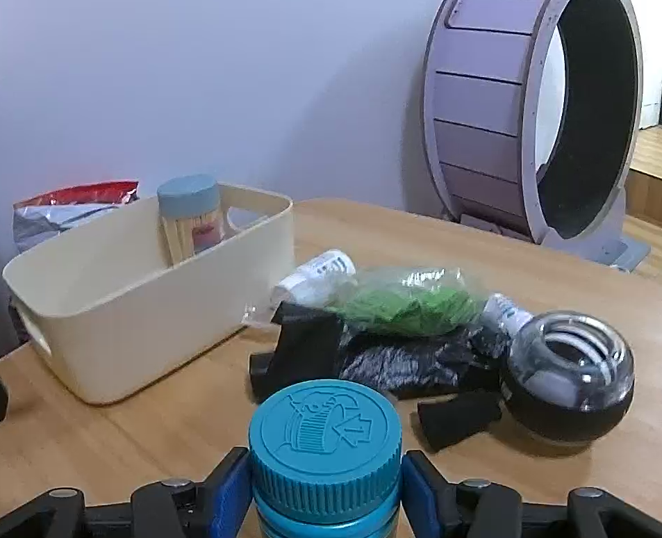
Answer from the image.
Measured from the camera, the spot at pixel (650, 64) is 2430 mm away.
Seen from the camera, the spot at pixel (326, 275) lies at a depth of 363 mm.
distance from the spot at pixel (650, 64) to the spot at pixel (326, 275) is roughly 3032 mm
